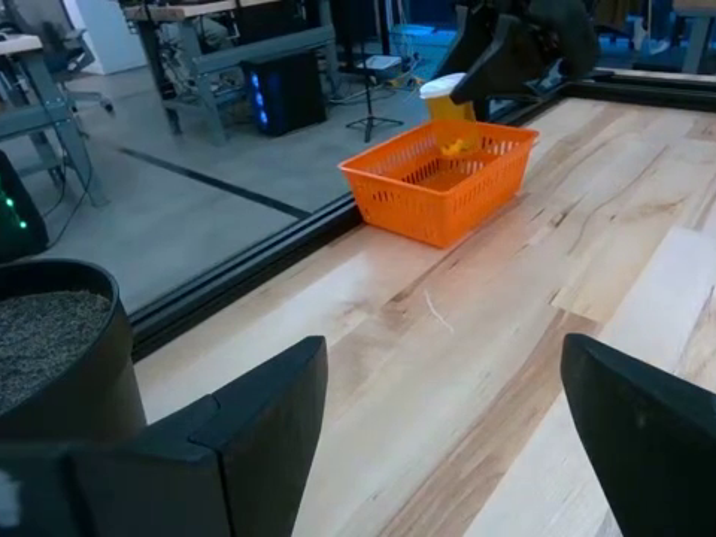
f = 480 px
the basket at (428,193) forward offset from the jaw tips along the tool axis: 10.3 inches
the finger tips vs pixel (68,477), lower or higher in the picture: higher
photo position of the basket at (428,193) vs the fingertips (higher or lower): higher
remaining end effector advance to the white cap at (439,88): 13.7 inches
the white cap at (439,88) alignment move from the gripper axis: 0.7 inches right, 2.5 inches up
